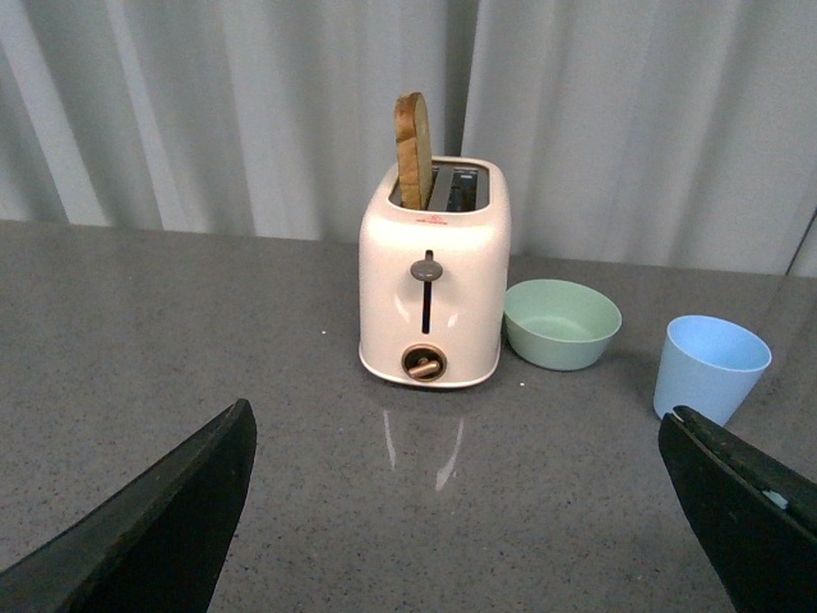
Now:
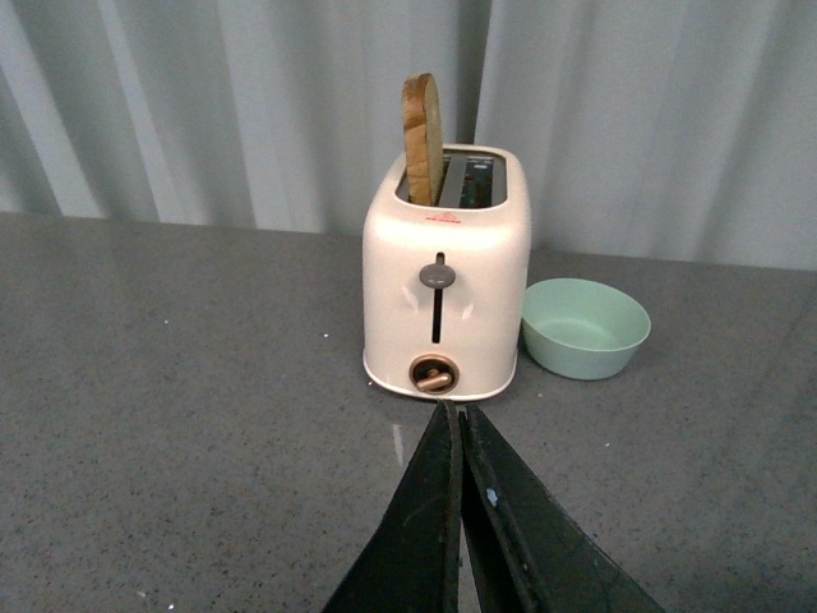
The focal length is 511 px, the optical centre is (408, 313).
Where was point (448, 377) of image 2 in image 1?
[437, 364]
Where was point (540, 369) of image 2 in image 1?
[522, 361]
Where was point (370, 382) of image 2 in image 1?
[366, 372]
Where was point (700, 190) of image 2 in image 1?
[670, 200]
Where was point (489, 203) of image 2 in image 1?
[473, 208]
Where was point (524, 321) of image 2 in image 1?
[506, 316]
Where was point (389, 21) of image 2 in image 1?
[383, 43]
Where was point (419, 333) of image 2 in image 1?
[410, 325]
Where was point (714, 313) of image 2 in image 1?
[683, 312]
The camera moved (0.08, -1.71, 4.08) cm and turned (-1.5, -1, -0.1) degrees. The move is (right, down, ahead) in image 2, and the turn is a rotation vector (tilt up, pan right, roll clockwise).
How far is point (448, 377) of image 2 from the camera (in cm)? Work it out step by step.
Match in image 1: (437, 364)
Lens distortion: small
With the camera's turn undone = (437, 364) rotated by (1.5, 1, 0.1) degrees = (446, 351)
Disparity in y = 351 - 377 = -26 px
Pixels from centre = 351 - 313 = 38 px
Depth = (focal length × move down - pixels from centre × move ahead) / disparity = (511 × (-1.71) - 38 × 4.08) / (-26) = (-873.81 - 155.04) / (-26) = -1028.85 / (-26) = 39.6 cm
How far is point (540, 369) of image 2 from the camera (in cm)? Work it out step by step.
Match in image 1: (522, 361)
Lens distortion: small
With the camera's turn undone = (522, 361) rotated by (1.5, 1, 0.1) degrees = (531, 348)
Disparity in y = 348 - 369 = -21 px
Pixels from centre = 348 - 313 = 35 px
Depth = (focal length × move down - pixels from centre × move ahead) / disparity = (511 × (-1.71) - 35 × 4.08) / (-21) = (-873.81 - 142.8) / (-21) = -1016.61 / (-21) = 48.4 cm
